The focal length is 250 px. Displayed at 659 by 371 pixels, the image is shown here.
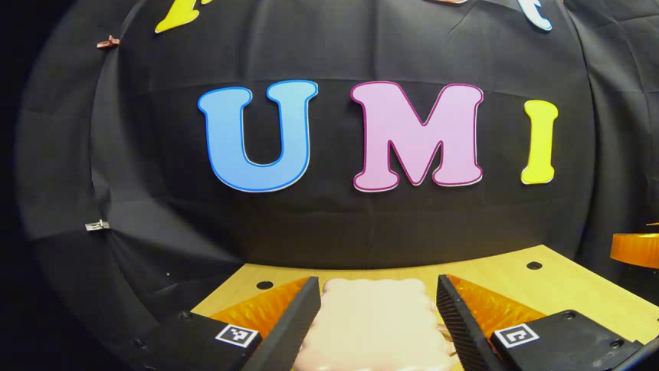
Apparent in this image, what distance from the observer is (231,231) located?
71.0cm

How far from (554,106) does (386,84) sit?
1.772 ft

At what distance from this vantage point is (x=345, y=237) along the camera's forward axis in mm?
671

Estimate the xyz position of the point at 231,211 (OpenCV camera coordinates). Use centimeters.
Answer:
(-29.6, 9.1, 68.8)

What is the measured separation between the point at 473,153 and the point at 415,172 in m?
0.168

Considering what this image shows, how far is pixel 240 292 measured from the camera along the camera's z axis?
2.010 ft

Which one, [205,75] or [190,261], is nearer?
[205,75]

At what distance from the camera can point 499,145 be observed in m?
0.529

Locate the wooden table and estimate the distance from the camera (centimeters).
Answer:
(564, 284), 37.5 centimeters

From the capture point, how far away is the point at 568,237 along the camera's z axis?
55.6cm

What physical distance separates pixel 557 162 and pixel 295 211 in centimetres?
81.2

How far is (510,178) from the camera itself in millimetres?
548

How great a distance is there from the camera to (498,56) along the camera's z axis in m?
0.464

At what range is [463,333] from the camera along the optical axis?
79 millimetres

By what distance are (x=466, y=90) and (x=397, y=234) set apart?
481mm

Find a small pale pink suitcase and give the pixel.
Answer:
(374,338)

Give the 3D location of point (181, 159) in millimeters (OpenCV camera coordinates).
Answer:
(-445, -74, 634)

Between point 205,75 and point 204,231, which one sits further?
point 204,231
